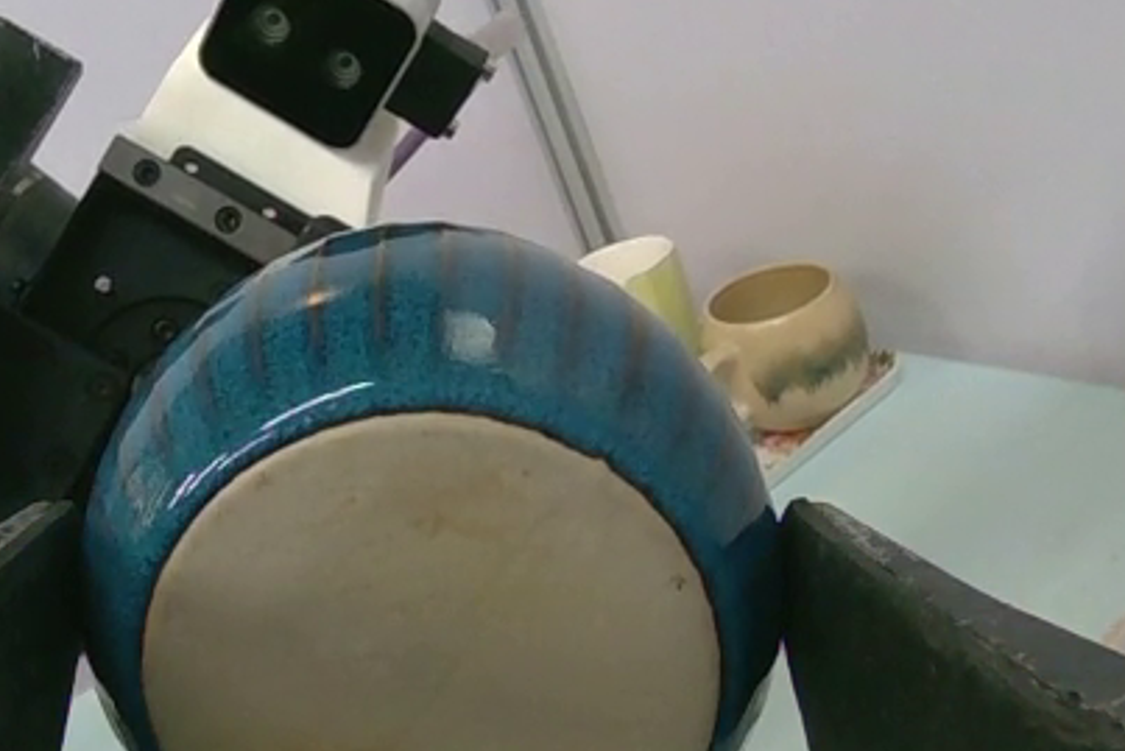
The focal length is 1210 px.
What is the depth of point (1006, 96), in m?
0.65
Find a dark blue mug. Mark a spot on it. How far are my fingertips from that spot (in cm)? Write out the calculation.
Where the fingertips would meet: at (435, 525), depth ≈ 14.9 cm
Dark blue mug: at (434, 626), depth ≈ 12.0 cm
Ahead = object depth - fingertip depth = 12.0 - 14.9 = -2.9 cm
Right of the fingertips ≈ 0.0 cm
Down from the fingertips ≈ 0.7 cm
Straight-line distance = √(ahead² + right² + down²) = √((-2.9)² + 0.0² + 0.7²) = 3.0 cm
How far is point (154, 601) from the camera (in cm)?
12.0
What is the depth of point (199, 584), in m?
0.12
